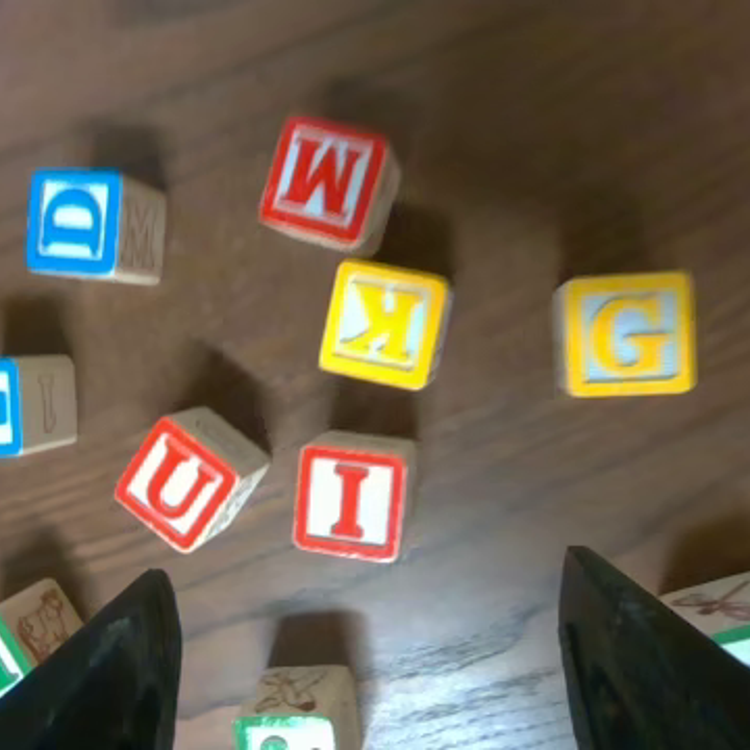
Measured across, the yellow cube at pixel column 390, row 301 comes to 1.2 inches.
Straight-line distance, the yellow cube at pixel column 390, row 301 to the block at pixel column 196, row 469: 2.9 inches.
